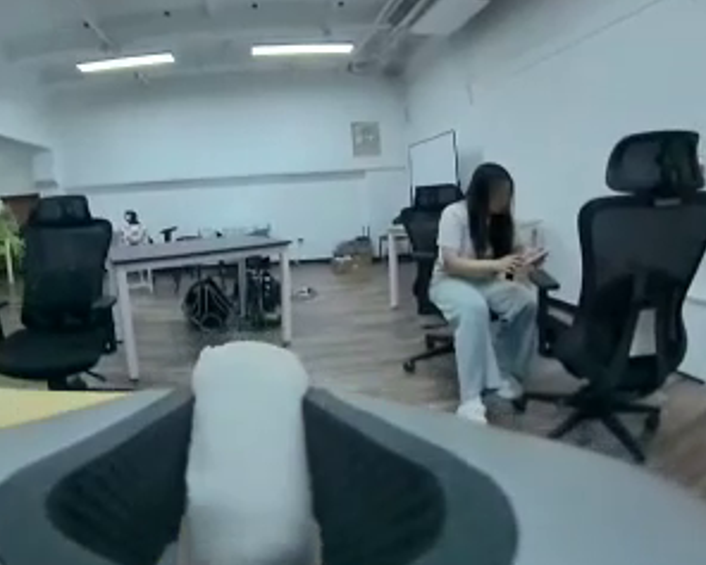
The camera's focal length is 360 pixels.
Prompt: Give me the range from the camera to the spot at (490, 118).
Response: The distance between the lens and the spot at (490, 118) is 354 centimeters.

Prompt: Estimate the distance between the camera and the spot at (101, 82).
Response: The camera's distance to the spot at (101, 82) comes out to 384 centimeters.

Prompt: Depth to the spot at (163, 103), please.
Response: In this image, the depth of the spot at (163, 103) is roughly 422 centimeters.

